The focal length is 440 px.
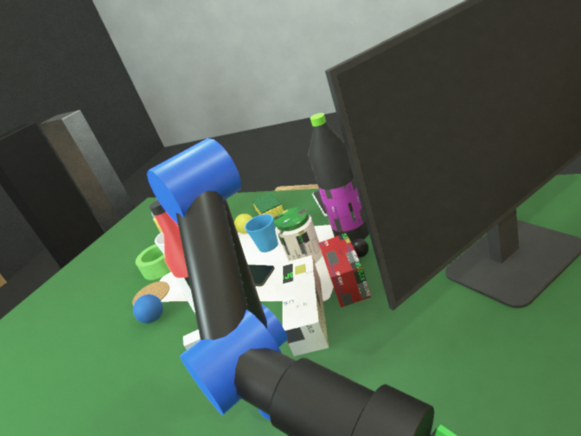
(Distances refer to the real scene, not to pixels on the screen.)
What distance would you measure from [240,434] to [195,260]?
1.332 ft

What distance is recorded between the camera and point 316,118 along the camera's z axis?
3.062 feet

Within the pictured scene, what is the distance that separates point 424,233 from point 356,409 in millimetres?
378

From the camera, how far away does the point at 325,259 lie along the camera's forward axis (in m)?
0.904

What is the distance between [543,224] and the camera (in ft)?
2.979

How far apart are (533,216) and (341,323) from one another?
0.473 meters

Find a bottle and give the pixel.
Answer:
(335, 181)

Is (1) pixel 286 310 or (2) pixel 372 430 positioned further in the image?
(1) pixel 286 310

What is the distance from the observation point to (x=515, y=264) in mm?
825

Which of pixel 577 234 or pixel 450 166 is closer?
pixel 450 166

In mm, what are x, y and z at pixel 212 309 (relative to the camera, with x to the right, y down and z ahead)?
(-76, 89, 433)

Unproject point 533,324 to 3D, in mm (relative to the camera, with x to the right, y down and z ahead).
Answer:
(392, 173, 715)

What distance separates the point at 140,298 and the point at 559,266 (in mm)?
861

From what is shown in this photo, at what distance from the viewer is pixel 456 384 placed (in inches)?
26.37

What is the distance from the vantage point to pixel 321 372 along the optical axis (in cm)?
38.6

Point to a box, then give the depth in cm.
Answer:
(345, 270), 85.3 cm

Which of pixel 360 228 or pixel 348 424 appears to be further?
pixel 360 228

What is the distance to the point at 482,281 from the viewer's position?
0.814 meters

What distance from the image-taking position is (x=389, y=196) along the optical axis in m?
0.609
